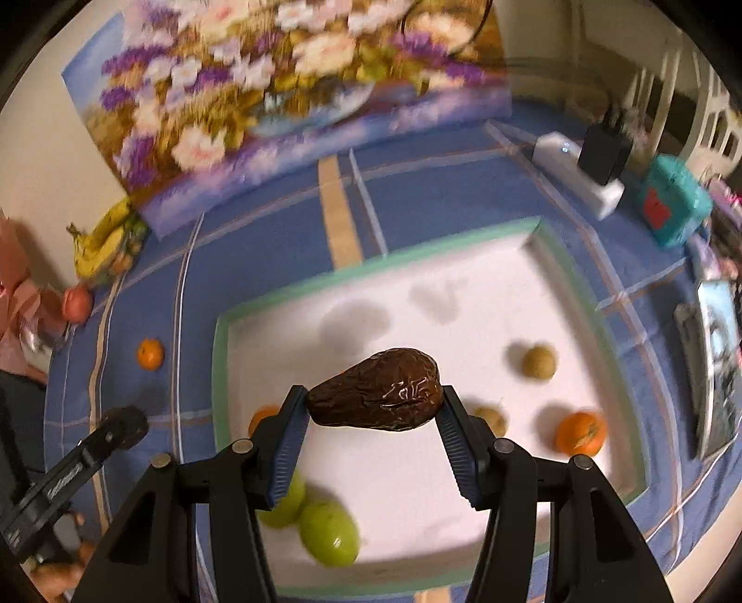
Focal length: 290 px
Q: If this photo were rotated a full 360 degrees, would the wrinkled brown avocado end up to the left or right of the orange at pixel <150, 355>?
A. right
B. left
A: A
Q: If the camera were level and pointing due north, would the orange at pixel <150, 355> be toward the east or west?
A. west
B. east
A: A
